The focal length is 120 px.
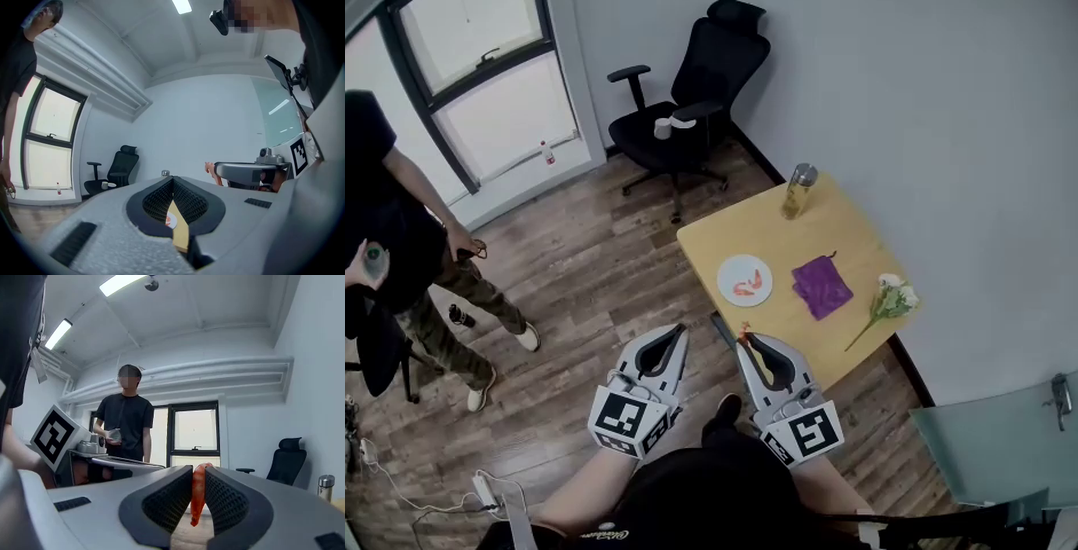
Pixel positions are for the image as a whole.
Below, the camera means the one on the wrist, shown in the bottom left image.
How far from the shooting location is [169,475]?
89 millimetres

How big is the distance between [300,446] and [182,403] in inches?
78.90

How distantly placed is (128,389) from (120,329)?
2.10m

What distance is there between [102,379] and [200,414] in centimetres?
261.9

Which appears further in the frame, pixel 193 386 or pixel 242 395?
pixel 193 386

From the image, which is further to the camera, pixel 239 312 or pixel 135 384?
pixel 239 312

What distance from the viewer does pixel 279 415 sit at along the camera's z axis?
125.3 centimetres

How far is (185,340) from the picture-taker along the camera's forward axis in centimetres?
210.3

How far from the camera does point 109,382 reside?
6.627 ft

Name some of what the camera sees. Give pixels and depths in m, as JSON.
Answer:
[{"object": "orange shrimp", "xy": [198, 494], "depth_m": 0.092}]

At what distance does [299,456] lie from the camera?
2.372ft

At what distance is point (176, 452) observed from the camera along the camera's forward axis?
6.900 ft

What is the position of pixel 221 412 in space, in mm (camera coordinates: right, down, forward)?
(732, 1, 1641)

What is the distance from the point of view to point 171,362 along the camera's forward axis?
209.9 centimetres

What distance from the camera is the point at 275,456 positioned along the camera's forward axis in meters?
1.11

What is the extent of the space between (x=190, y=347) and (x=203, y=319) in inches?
26.94

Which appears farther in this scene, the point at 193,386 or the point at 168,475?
the point at 193,386

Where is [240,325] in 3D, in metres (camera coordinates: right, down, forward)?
(1.211, -1.700, 1.671)
